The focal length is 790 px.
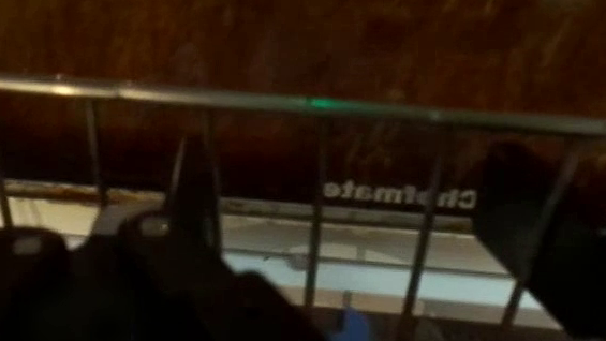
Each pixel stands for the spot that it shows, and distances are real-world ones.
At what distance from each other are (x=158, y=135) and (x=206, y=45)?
0.035 meters

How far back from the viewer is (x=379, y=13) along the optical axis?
0.629 ft

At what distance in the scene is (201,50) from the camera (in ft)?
0.658

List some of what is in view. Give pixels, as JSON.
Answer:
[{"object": "wire rack", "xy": [324, 105]}]

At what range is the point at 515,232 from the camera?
0.158 metres

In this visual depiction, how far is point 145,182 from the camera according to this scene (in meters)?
0.234

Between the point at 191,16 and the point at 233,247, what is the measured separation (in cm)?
6.7

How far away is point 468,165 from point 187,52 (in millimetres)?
84

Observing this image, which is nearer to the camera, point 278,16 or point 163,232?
point 163,232

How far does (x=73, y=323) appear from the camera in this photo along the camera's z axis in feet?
0.369

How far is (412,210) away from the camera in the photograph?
234 millimetres

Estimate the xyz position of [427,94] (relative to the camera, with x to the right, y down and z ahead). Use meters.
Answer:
(0.032, -0.020, 0.208)

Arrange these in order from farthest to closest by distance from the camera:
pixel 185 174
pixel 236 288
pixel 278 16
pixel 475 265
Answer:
pixel 475 265
pixel 278 16
pixel 185 174
pixel 236 288

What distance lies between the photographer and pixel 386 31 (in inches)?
7.70

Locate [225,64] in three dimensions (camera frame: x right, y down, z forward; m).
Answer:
(-0.020, -0.028, 0.203)

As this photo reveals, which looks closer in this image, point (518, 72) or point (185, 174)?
point (185, 174)

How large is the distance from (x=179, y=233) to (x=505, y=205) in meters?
0.071

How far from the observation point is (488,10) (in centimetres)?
19.1
